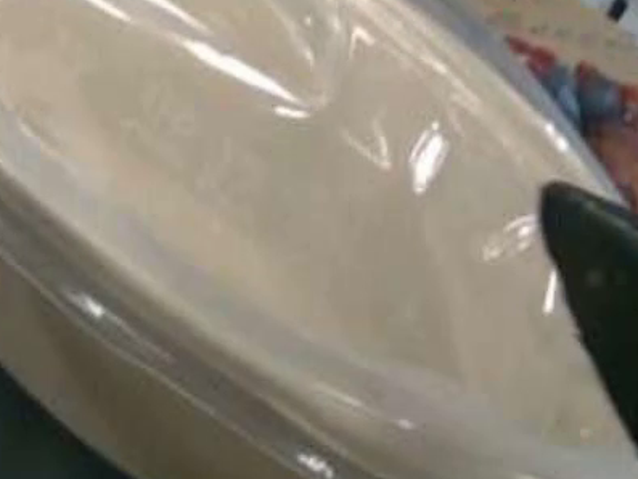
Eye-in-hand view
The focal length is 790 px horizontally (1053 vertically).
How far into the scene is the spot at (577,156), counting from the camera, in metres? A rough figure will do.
about 0.22 m

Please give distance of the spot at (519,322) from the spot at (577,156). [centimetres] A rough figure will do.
about 4 cm

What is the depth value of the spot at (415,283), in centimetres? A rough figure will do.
about 20 cm

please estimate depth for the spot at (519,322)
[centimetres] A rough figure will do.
about 19 cm

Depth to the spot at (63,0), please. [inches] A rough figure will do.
about 7 in

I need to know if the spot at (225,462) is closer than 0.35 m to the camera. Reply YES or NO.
YES

